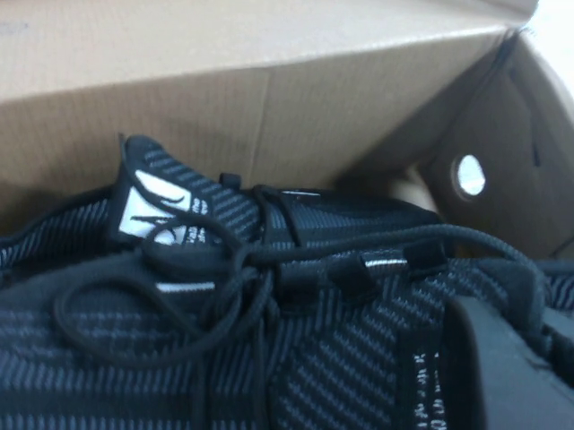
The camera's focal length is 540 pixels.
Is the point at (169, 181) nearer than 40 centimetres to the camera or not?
Yes.
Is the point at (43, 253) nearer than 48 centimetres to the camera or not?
Yes.
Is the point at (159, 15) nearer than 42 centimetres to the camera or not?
Yes.
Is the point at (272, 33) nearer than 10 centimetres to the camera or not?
No.
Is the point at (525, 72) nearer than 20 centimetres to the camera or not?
No.
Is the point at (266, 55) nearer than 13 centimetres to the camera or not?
No.
